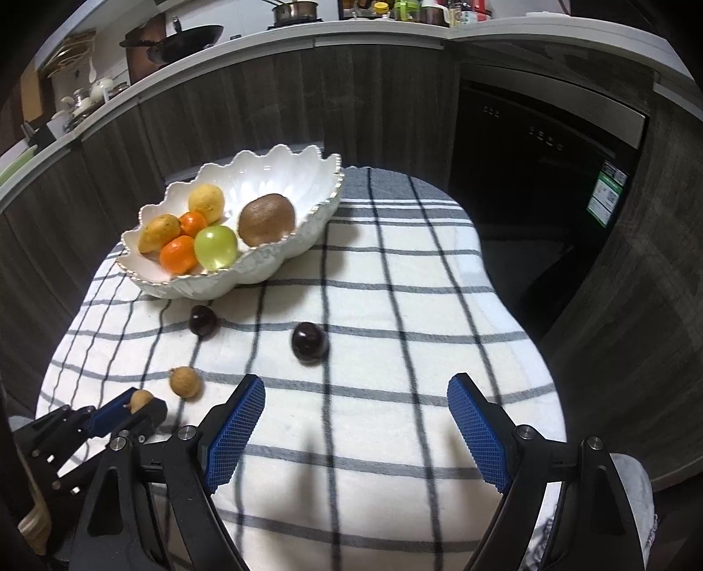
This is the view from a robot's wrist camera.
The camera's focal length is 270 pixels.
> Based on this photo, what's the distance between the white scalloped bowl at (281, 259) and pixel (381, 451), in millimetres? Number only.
165
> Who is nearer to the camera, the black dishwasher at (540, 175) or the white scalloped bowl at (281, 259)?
white scalloped bowl
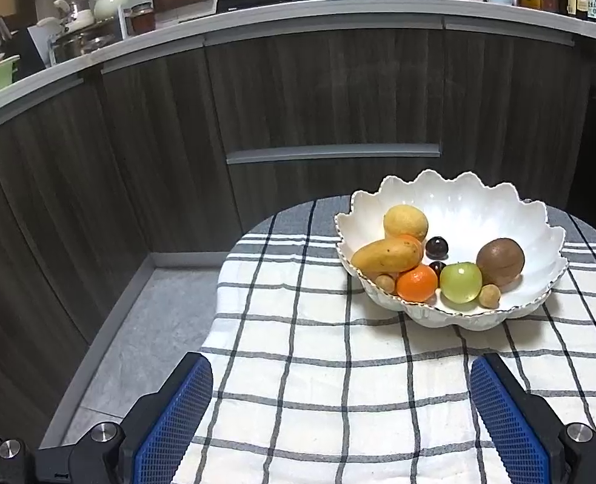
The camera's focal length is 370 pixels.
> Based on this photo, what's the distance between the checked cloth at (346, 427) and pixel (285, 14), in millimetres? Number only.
829
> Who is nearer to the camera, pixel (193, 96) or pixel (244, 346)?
pixel (244, 346)
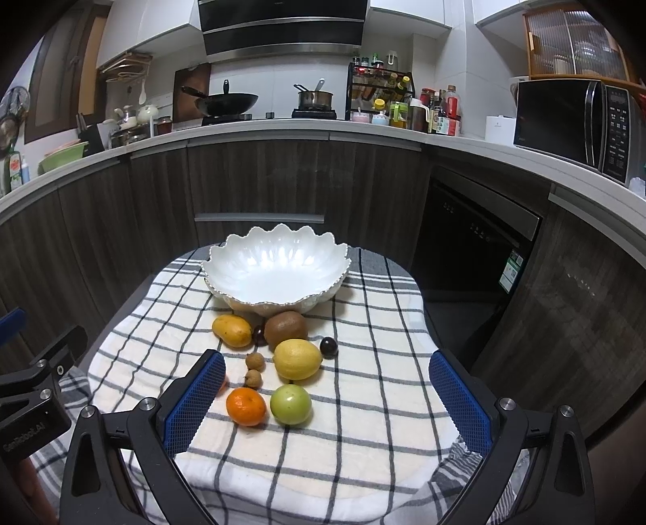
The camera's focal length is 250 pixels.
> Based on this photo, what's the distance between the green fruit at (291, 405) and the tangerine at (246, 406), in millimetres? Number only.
49
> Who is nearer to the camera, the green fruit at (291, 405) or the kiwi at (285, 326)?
green fruit
